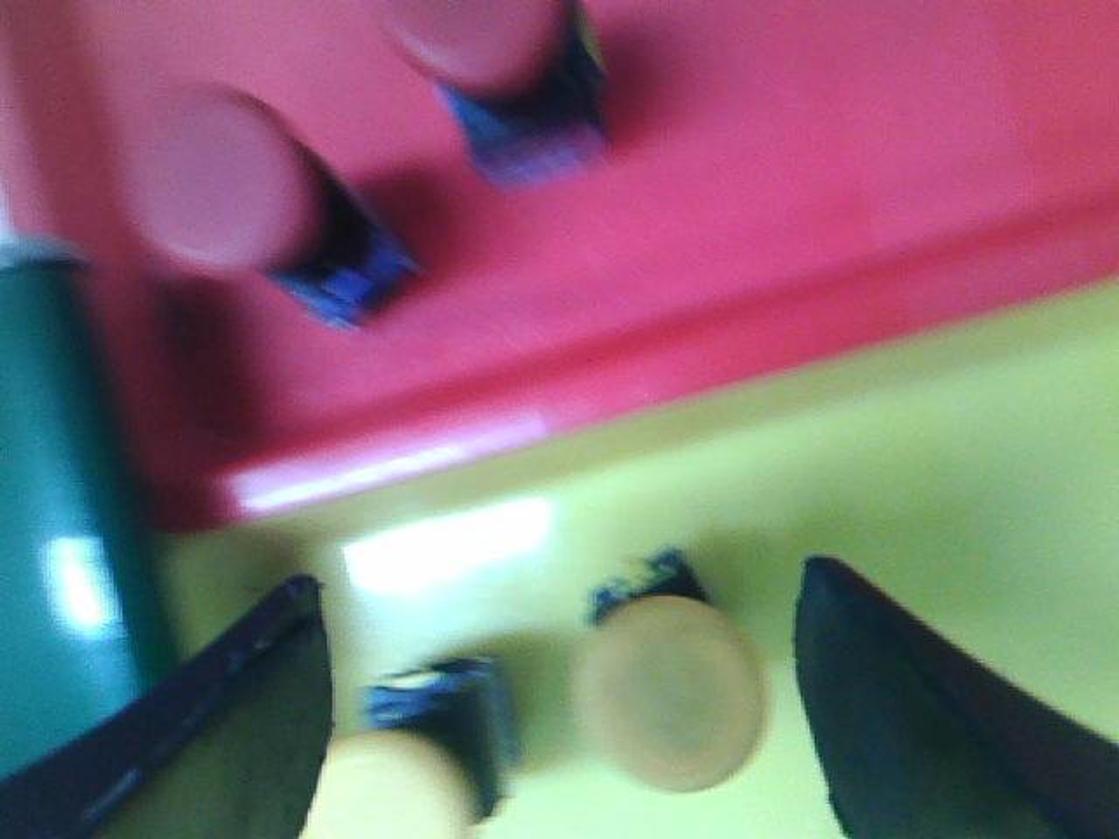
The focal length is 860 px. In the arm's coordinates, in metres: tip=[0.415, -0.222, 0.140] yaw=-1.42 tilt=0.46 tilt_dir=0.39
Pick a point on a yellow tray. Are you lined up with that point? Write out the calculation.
Yellow tray: pixel (946, 462)
Going straight down, the gripper lands at: (626, 550)
Error right in the picture ~ 0.087 m
Error up in the picture ~ 0.022 m
Picture right, in the arm's axes = (cos(yaw), sin(yaw)) = (cos(-1.42), sin(-1.42)) = (0.150, -0.989)
Picture up, in the arm's axes = (-sin(yaw), cos(yaw)) = (0.989, 0.150)
Move = error right * picture right + error up * picture up = 0.087 * (0.150, -0.989) + 0.022 * (0.989, 0.150) = (0.035, -0.083) m
Target = tip + move = (0.415, -0.222) + (0.035, -0.083) = (0.450, -0.305) m
Distance to move = sqrt(0.035**2 + (-0.083)**2) = 0.090 m
Lined up (within 0.02 m)? 0.090 >= 0.02, so no
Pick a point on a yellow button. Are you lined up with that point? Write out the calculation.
Yellow button: pixel (670, 682)
Going straight down, the gripper lands at: (626, 550)
Error right in the picture ~ 0.012 m
Error up in the picture ~ -0.020 m
Picture right, in the arm's axes = (cos(yaw), sin(yaw)) = (cos(-1.42), sin(-1.42)) = (0.150, -0.989)
Picture up, in the arm's axes = (-sin(yaw), cos(yaw)) = (0.989, 0.150)
Move = error right * picture right + error up * picture up = 0.012 * (0.150, -0.989) + (-0.020) * (0.989, 0.150) = (-0.018, -0.015) m
Target = tip + move = (0.415, -0.222) + (-0.018, -0.015) = (0.397, -0.237) m
Distance to move = sqrt((-0.018)**2 + (-0.015)**2) = 0.023 m
Lined up (within 0.02 m)? 0.023 >= 0.02, so no
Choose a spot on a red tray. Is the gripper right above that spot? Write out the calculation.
Red tray: pixel (833, 179)
Going straight down, the gripper lands at: (626, 550)
Error right in the picture ~ 0.061 m
Error up in the picture ~ 0.101 m
Picture right, in the arm's axes = (cos(yaw), sin(yaw)) = (cos(-1.42), sin(-1.42)) = (0.150, -0.989)
Picture up, in the arm's axes = (-sin(yaw), cos(yaw)) = (0.989, 0.150)
Move = error right * picture right + error up * picture up = 0.061 * (0.150, -0.989) + 0.101 * (0.989, 0.150) = (0.109, -0.045) m
Target = tip + move = (0.415, -0.222) + (0.109, -0.045) = (0.524, -0.267) m
Distance to move = sqrt(0.109**2 + (-0.045)**2) = 0.118 m
Lined up (within 0.02 m)? 0.118 >= 0.02, so no
